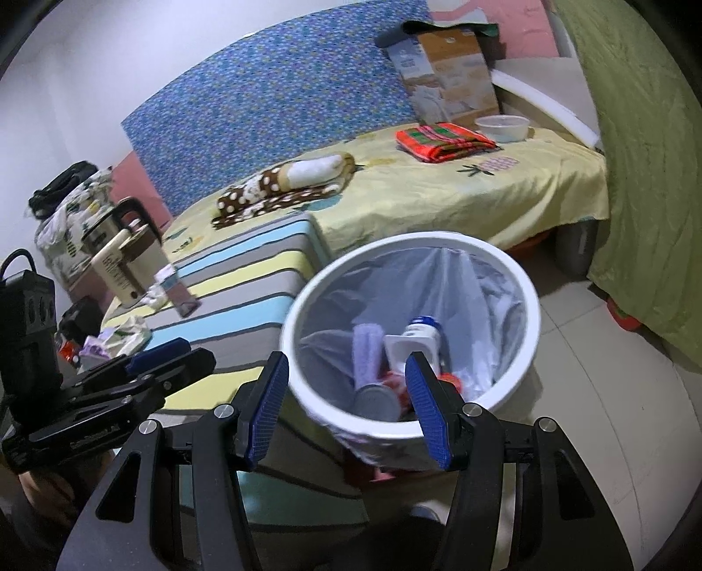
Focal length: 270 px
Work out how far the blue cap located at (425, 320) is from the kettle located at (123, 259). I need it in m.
0.560 meters.

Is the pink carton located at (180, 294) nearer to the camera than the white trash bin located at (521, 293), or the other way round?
The white trash bin.

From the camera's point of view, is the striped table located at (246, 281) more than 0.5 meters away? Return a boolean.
False

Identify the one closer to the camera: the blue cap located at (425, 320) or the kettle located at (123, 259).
The blue cap.

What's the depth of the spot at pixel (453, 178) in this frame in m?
0.599 meters.

